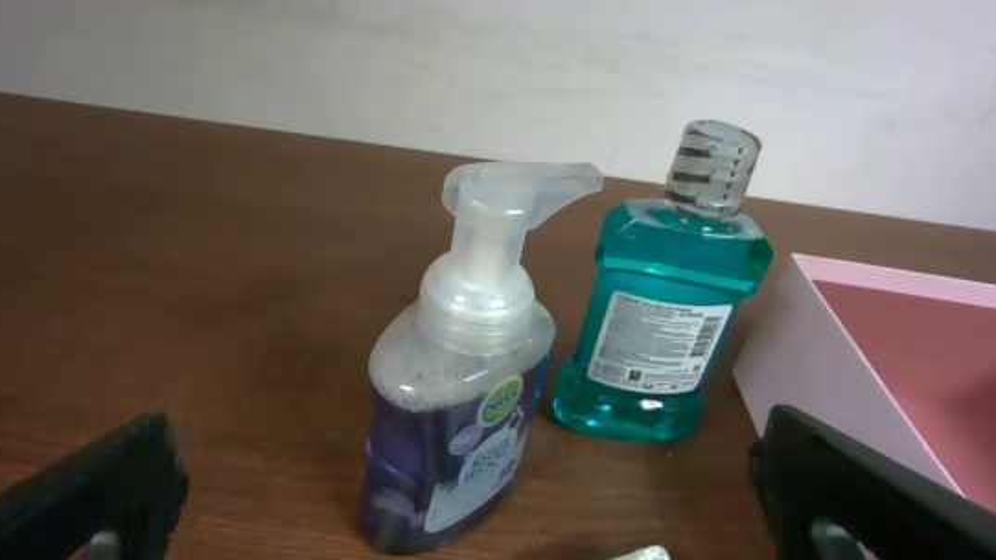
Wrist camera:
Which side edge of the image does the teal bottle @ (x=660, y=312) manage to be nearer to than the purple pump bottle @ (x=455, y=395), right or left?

Right.

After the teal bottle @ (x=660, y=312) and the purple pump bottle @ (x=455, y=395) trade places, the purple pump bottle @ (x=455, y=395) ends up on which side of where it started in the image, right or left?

Right.

